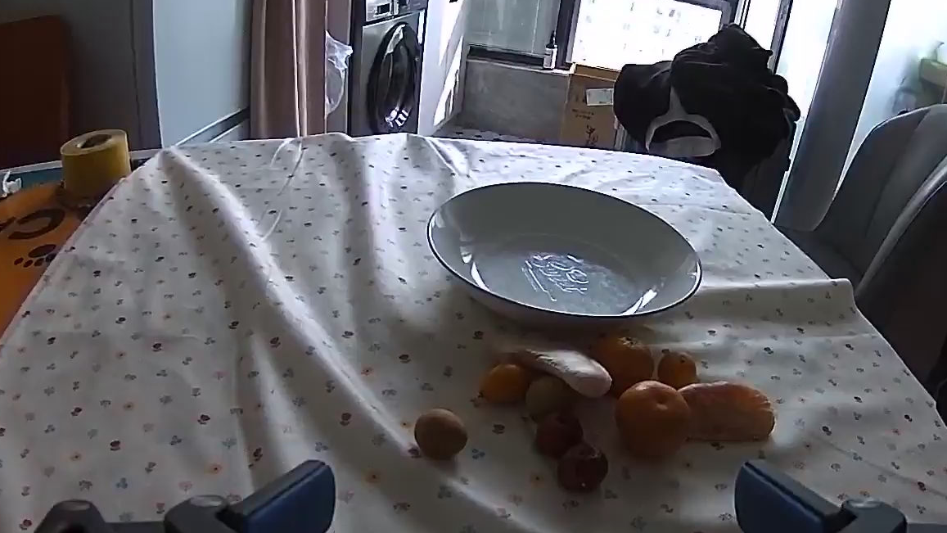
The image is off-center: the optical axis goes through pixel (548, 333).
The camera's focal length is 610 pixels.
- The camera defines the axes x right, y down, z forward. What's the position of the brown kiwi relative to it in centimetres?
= (-4.9, 5.9, 30.7)
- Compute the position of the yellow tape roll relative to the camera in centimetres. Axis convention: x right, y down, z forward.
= (-45.5, -16.5, 49.2)
